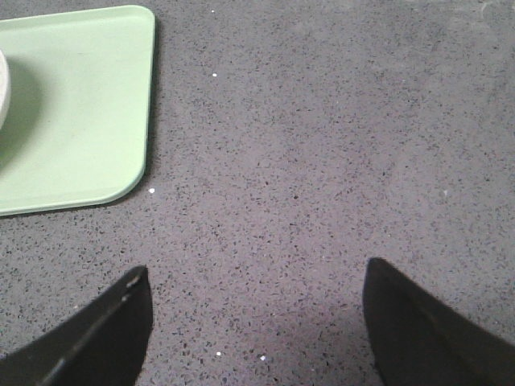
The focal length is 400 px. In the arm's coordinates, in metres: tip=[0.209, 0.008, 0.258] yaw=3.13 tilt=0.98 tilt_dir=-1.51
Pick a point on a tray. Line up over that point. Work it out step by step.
Tray: at (74, 130)
Going straight down, the gripper lands at: (297, 382)
Offset right in the image ≈ -0.187 m
Offset up in the image ≈ 0.214 m
Image right, in the arm's axes = (cos(yaw), sin(yaw)) = (cos(3.13), sin(3.13)) = (-1.000, 0.012)
Image up, in the arm's axes = (-sin(yaw), cos(yaw)) = (-0.012, -1.000)
Move = offset right * image right + offset up * image up = -0.187 * (-1.000, 0.012) + 0.214 * (-0.012, -1.000) = (0.184, -0.216) m
New position = tip + move = (0.209, 0.008) + (0.184, -0.216) = (0.393, -0.208) m
Distance to move = sqrt(0.184^2 + (-0.216)^2) = 0.284 m
Lined up to begin with (within 0.02 m)? 0.284 >= 0.02, so no
